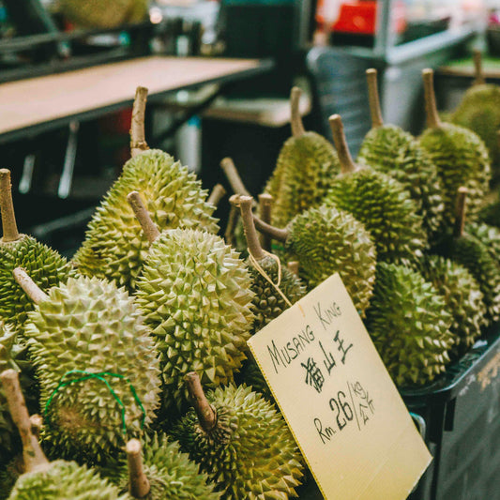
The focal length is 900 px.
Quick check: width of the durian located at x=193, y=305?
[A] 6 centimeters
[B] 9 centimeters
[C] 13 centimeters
C
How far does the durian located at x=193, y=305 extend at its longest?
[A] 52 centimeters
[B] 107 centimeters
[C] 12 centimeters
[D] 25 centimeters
D
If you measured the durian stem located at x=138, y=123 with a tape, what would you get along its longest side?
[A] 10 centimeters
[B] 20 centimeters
A
